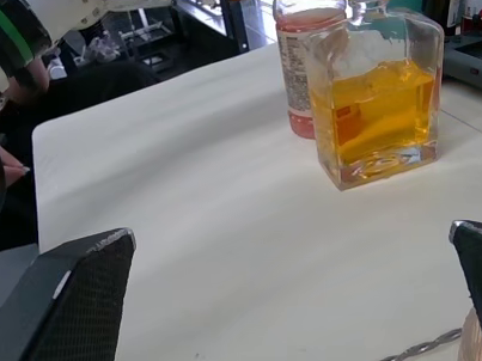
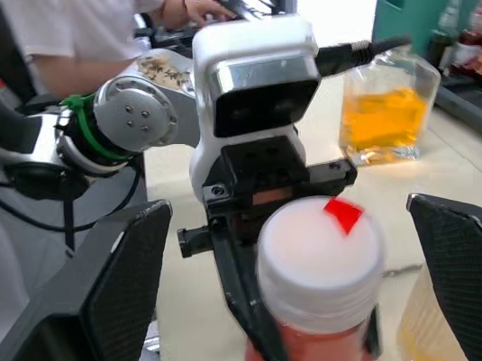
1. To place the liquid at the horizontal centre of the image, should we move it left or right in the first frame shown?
Left.
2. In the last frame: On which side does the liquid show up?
Right.
